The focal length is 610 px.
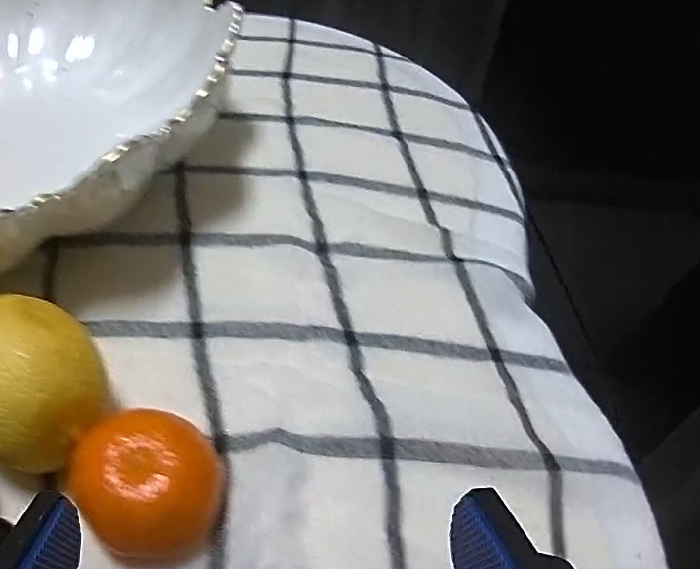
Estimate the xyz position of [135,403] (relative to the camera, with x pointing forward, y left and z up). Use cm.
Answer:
(21.0, 7.8, -4.3)

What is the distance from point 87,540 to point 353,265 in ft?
0.530

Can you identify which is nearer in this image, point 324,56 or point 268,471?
point 268,471

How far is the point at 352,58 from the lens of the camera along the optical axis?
409mm

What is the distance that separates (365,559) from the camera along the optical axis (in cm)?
18.4

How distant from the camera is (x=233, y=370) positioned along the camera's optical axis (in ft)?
0.742

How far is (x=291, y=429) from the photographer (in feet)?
0.697

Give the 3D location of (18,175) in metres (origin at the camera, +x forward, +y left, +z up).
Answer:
(0.274, 0.166, 0.058)

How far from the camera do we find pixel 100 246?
0.260m

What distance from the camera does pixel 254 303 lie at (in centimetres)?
25.1

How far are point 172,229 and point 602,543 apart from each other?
0.227 m

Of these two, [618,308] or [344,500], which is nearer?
[344,500]

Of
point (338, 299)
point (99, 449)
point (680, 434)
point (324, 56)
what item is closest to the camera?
point (99, 449)

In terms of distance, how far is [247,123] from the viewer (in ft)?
1.109

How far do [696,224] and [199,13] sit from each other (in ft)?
1.436

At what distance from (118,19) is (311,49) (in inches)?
5.39

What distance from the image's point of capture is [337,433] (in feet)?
0.703

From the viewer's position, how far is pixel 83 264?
0.825ft

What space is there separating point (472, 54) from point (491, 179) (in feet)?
2.115

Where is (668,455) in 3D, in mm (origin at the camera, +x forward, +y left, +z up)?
(512, -310, -154)

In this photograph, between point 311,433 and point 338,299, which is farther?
point 338,299

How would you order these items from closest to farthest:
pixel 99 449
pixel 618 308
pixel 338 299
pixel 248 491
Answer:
pixel 99 449 → pixel 248 491 → pixel 338 299 → pixel 618 308

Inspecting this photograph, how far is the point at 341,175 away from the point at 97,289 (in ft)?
0.455
